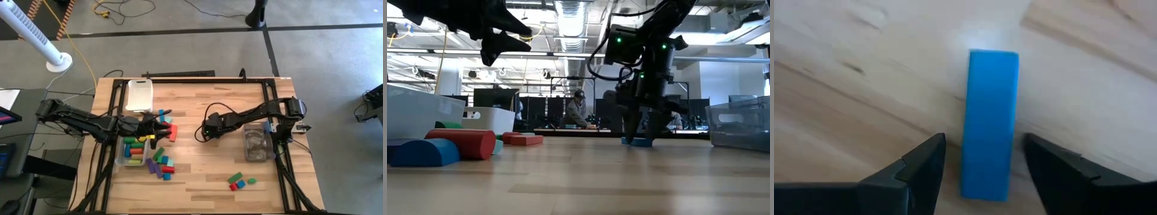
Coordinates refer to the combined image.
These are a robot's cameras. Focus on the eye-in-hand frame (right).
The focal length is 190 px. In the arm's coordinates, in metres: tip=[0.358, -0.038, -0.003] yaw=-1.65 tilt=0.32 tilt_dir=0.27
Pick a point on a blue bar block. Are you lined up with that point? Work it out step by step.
Blue bar block: pixel (989, 120)
Going straight down, the gripper lands at: (986, 141)
Gap right in the image ≈ 0.001 m
Gap up in the image ≈ 0.013 m
Image right, in the arm's axes = (cos(yaw), sin(yaw)) = (cos(-1.65), sin(-1.65)) = (-0.079, -0.997)
Image up, in the arm's axes = (-sin(yaw), cos(yaw)) = (0.997, -0.079)
Move = gap right × image right + gap up × image up = 0.001 × (-0.079, -0.997) + 0.013 × (0.997, -0.079) = (0.013, -0.002) m
New position = tip + move = (0.358, -0.038) + (0.013, -0.002) = (0.371, -0.040) m
Distance to move = √(0.013² + (-0.002)²) = 0.013 m
Lined up (within 0.02 m)? 0.013 < 0.02, so yes
